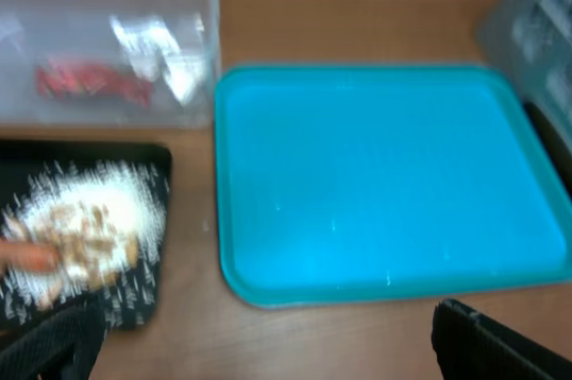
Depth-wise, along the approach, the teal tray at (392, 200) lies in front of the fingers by 0.284 m.
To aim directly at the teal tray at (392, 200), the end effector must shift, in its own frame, down.
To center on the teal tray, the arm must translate right.
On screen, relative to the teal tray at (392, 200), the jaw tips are lower.
